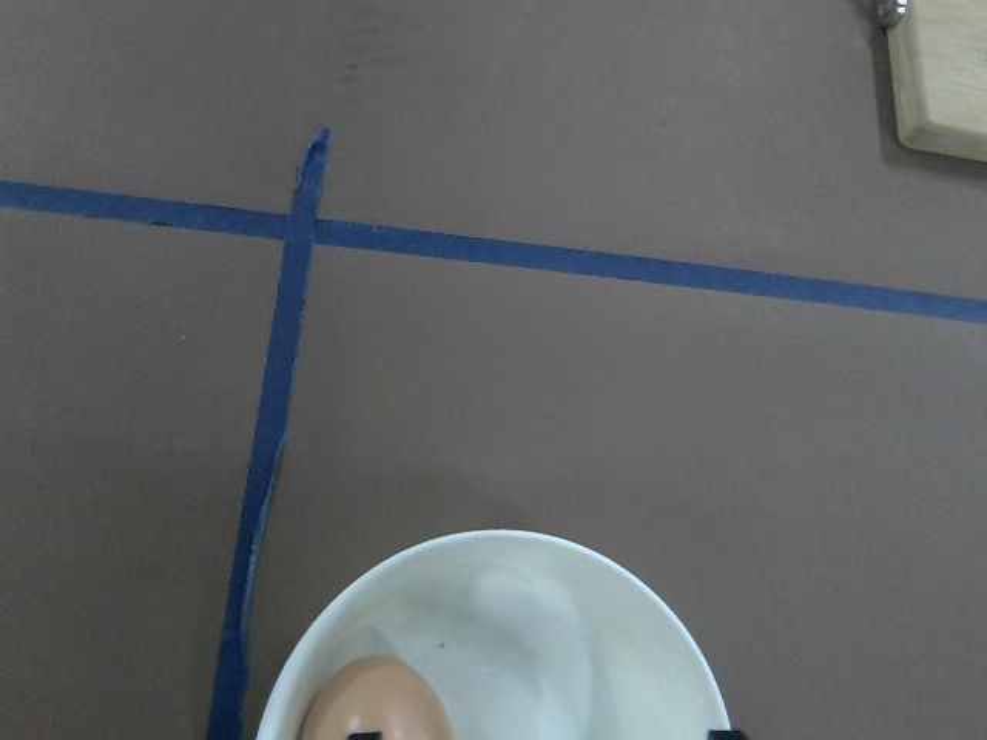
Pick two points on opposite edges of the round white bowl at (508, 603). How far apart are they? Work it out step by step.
True size ~ 10.2 cm
Edges: (304, 635), (690, 635)
Size in the image = 690 - 304 = 386 px
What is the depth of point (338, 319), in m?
0.248
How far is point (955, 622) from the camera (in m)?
0.250
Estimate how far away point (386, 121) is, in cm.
27.1
